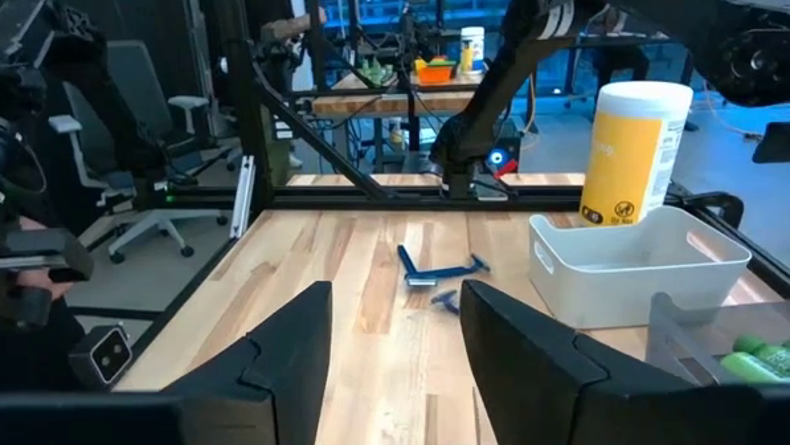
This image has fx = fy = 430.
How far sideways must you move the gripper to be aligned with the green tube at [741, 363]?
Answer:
Right by 32.1 centimetres.
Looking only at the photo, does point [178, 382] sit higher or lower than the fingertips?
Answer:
Lower.
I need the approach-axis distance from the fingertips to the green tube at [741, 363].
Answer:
21.6 centimetres.
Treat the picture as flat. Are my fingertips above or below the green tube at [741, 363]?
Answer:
Above.
